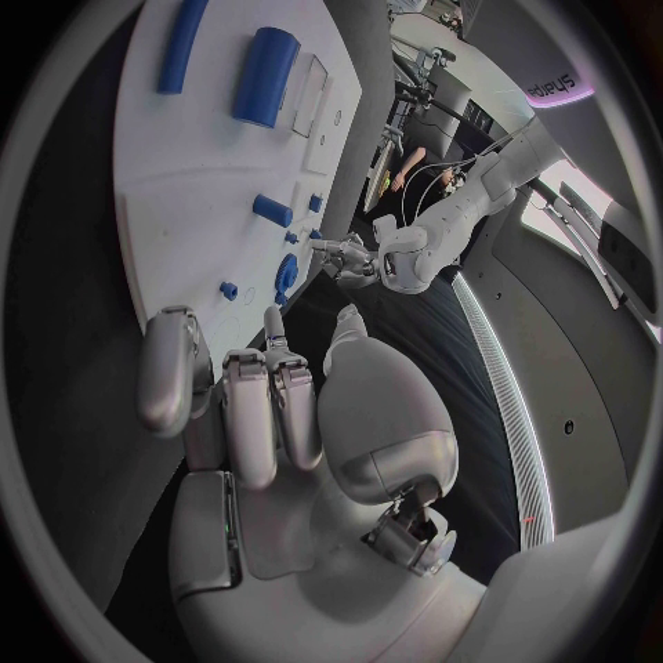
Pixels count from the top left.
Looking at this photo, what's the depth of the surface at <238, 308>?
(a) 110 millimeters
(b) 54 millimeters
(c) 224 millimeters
c
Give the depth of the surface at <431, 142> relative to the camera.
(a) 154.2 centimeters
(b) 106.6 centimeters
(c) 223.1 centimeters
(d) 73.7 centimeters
b
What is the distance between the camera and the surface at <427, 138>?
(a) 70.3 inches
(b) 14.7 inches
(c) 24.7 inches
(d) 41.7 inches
d
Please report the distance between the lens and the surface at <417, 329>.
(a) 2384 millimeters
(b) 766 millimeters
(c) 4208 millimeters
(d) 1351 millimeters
d
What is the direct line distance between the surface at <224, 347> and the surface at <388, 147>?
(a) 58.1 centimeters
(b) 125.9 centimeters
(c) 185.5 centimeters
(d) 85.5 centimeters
c
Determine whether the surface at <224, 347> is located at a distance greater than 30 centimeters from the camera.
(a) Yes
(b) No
b
